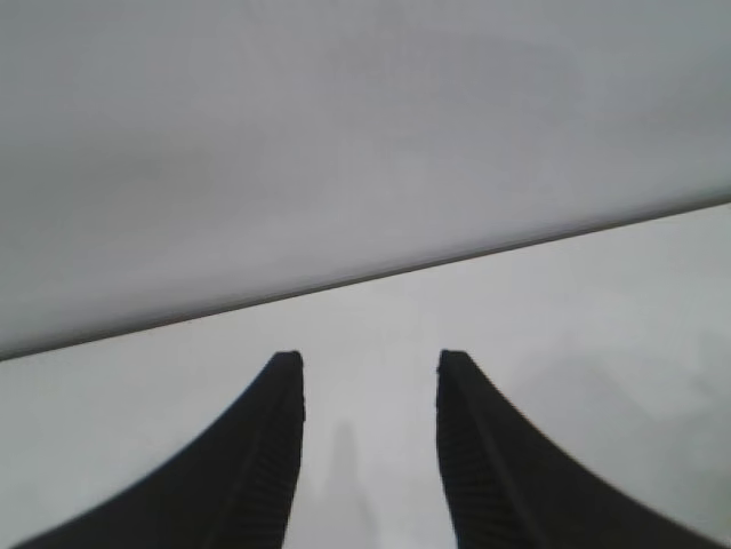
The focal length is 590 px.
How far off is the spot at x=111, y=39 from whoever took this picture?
Roughly 6.9 in

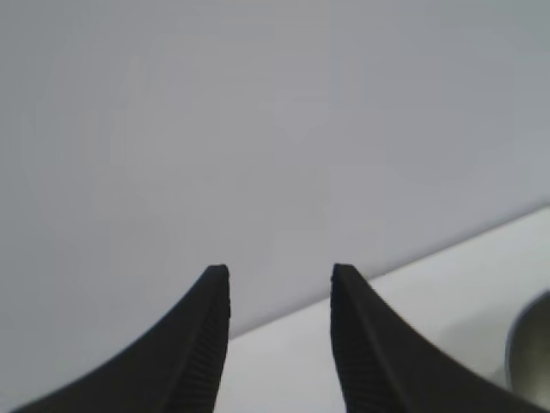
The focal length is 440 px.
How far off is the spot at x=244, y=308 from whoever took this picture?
Roughly 17.7 in

